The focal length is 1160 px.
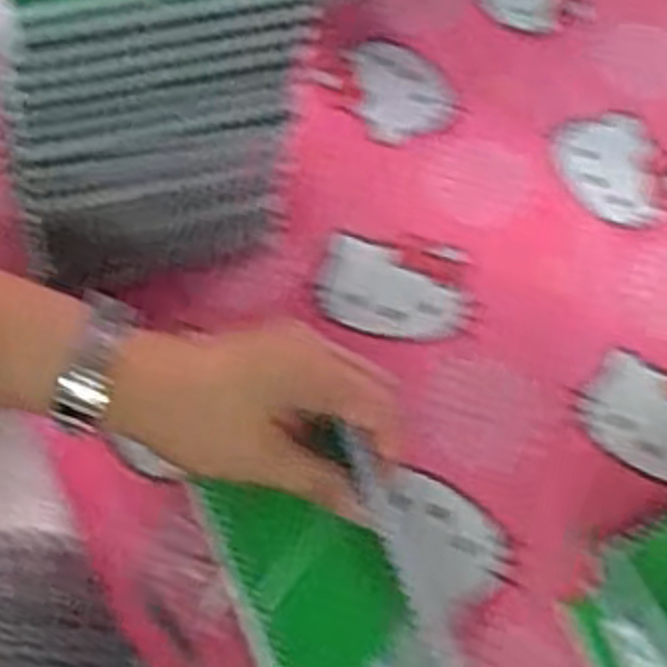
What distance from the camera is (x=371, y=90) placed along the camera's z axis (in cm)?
72.8

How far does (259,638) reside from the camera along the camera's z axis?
0.543 m

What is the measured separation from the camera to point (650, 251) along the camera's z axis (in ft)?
2.298

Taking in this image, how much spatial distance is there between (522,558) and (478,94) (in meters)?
0.295

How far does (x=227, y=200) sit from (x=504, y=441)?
0.193 metres

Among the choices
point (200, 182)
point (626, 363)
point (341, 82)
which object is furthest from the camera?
point (341, 82)

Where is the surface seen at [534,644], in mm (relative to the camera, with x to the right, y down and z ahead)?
(95, 147, 575)

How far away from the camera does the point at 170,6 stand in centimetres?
47.3

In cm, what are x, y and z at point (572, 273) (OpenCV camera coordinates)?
(13.7, -3.5, 68.2)

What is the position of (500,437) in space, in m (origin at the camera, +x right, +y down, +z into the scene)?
(0.087, 0.054, 0.626)

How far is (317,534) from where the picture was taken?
1.833ft

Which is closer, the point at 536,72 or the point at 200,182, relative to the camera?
the point at 200,182

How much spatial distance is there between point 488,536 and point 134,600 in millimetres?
179

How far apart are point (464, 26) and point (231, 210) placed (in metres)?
0.249

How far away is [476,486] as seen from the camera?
2.007 feet

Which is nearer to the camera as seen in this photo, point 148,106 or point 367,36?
point 148,106

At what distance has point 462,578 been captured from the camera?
0.587 m

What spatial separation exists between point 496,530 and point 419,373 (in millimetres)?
94

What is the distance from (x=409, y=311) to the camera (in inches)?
25.80

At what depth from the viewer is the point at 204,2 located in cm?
47.7

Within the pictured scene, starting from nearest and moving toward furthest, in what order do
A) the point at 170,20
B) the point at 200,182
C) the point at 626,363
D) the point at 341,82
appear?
the point at 170,20, the point at 200,182, the point at 626,363, the point at 341,82

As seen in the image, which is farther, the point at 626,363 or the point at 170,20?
the point at 626,363

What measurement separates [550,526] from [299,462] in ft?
0.583
